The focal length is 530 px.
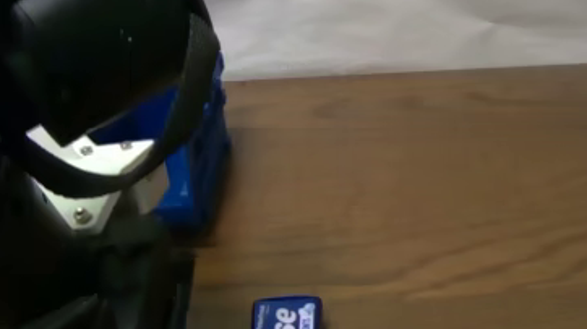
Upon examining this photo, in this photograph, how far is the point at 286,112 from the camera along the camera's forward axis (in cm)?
54.8

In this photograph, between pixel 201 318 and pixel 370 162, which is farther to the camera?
pixel 370 162

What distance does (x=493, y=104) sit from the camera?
0.522 meters

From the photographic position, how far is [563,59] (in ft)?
1.938

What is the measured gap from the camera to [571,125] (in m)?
0.474

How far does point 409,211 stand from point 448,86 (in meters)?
0.228

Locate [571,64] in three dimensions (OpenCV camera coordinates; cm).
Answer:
(33.2, -12.0, 59.2)

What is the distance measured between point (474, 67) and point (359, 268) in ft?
1.164

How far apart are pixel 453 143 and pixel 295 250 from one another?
18.9cm

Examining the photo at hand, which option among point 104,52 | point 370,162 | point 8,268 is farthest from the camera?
point 370,162

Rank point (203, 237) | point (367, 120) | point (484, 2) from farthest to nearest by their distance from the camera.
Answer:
point (484, 2) → point (367, 120) → point (203, 237)

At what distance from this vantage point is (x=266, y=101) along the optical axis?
57.3 cm

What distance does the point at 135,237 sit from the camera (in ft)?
0.729

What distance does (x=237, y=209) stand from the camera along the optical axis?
1.372ft

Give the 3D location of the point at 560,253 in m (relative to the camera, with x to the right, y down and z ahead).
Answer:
(0.179, 0.060, 0.338)

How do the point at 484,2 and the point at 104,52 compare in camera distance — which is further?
the point at 484,2

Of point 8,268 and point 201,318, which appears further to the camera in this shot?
point 201,318

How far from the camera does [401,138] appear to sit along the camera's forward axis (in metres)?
0.483

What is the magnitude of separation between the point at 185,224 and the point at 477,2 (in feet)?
1.297

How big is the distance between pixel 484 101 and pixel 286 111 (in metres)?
0.206

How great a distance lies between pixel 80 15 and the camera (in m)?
0.142

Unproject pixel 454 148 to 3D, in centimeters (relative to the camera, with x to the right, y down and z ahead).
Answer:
(14.4, -1.4, 46.1)

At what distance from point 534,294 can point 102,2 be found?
28.7 centimetres
